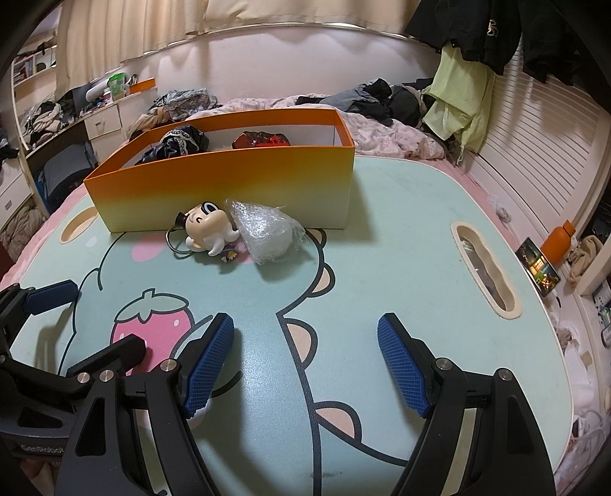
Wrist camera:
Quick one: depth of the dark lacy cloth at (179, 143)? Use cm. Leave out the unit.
18.2
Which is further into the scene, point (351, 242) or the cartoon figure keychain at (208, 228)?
point (351, 242)
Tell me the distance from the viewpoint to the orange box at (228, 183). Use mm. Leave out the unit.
144
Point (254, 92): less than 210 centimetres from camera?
Yes.
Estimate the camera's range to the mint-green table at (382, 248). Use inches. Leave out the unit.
6.3
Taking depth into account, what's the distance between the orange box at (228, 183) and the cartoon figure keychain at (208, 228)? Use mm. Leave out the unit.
34
